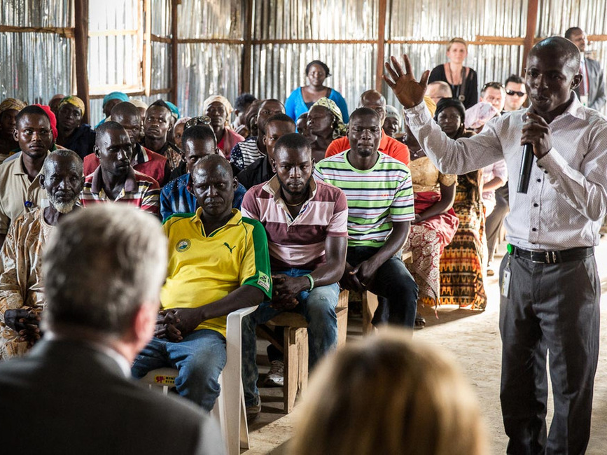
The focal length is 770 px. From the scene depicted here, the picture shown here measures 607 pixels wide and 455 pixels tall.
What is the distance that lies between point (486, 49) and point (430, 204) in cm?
531

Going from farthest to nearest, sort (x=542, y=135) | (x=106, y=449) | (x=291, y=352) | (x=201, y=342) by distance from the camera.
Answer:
(x=291, y=352), (x=201, y=342), (x=542, y=135), (x=106, y=449)

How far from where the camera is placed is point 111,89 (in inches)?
333

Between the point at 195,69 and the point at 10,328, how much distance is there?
7.03 m

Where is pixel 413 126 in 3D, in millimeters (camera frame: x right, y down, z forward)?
(416, -383, 2921)

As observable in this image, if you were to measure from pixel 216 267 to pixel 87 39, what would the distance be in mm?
4764

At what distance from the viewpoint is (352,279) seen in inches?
170

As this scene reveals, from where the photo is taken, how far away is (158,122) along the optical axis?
589cm

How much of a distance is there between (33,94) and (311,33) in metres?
4.80

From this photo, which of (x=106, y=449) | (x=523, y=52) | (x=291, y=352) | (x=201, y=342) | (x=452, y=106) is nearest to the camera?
(x=106, y=449)

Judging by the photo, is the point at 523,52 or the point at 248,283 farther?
the point at 523,52

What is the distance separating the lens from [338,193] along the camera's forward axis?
4.03 meters

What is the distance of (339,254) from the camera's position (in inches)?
155

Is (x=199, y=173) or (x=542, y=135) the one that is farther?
(x=199, y=173)

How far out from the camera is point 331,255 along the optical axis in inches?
155

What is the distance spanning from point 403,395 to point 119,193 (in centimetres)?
321

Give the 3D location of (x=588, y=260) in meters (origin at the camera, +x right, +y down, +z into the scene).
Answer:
(1.04, 0.12, 2.83)

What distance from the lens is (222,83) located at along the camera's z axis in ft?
34.4

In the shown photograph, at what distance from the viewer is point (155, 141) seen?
19.4 ft

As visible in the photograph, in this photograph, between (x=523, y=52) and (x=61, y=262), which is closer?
(x=61, y=262)

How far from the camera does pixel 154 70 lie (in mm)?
8992

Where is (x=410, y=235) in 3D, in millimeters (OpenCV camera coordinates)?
(739, 56, 5328)

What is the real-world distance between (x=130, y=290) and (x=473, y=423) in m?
0.55
